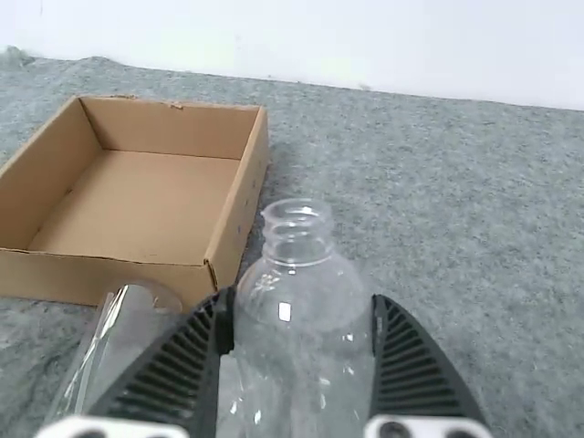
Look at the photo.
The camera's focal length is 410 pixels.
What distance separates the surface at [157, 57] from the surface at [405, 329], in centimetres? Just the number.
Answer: 45.4
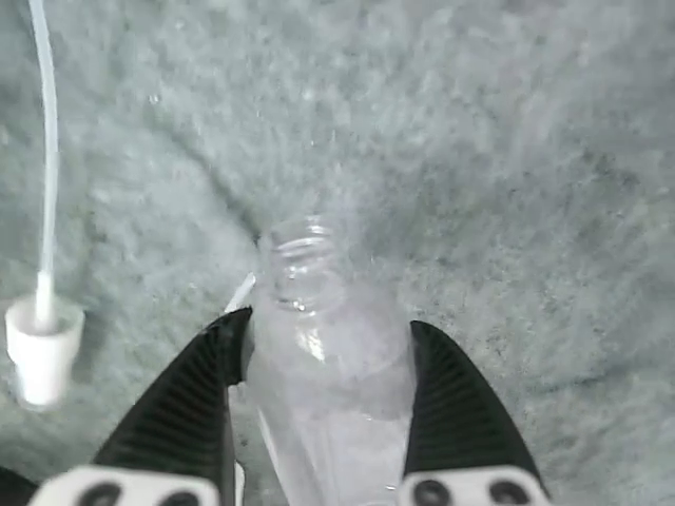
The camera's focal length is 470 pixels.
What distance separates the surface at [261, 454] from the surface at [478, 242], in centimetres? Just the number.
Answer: 13.2
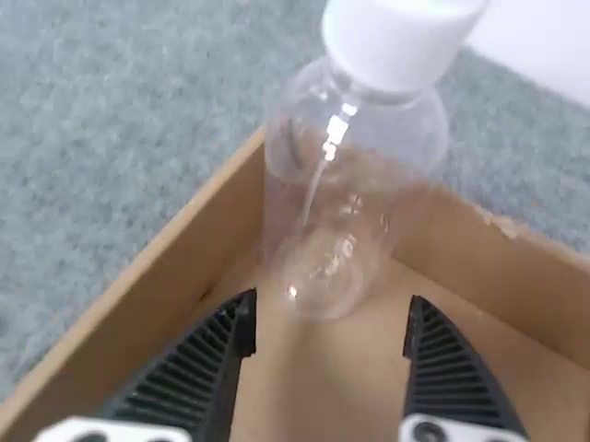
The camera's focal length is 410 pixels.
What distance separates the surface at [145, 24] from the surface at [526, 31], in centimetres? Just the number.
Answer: 21.8
